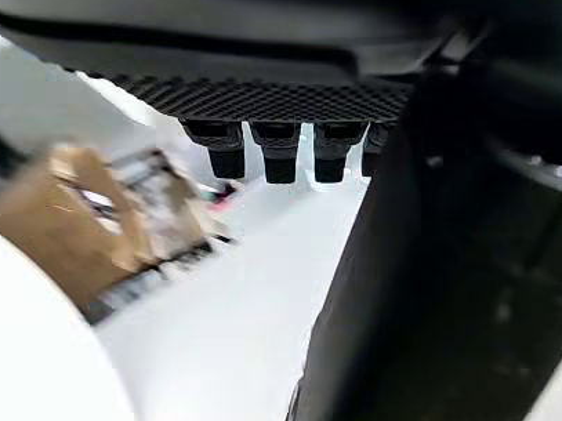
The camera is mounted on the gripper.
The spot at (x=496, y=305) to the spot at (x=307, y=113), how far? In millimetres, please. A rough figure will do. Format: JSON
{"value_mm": 58}
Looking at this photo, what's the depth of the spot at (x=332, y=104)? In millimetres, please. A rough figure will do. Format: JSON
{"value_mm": 82}
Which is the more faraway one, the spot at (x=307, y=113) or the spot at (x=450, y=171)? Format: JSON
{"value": "spot at (x=307, y=113)"}
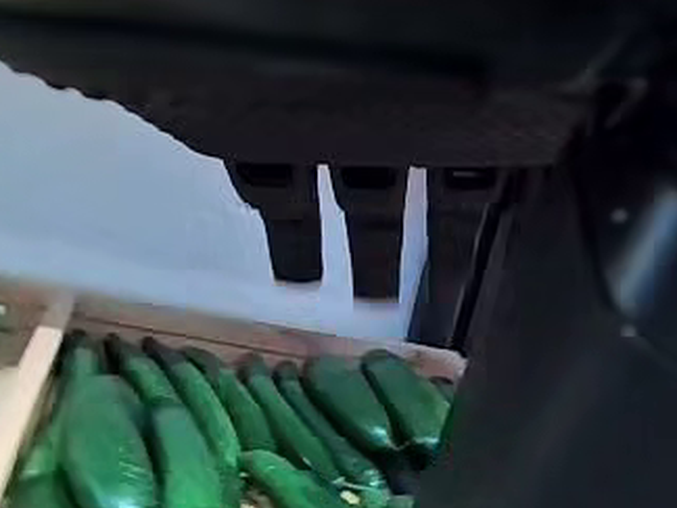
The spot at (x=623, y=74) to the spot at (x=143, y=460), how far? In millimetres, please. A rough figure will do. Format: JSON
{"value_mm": 345}
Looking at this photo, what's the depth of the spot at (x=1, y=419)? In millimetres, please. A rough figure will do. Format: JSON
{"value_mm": 381}
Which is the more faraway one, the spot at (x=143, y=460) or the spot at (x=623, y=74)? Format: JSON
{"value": "spot at (x=143, y=460)"}
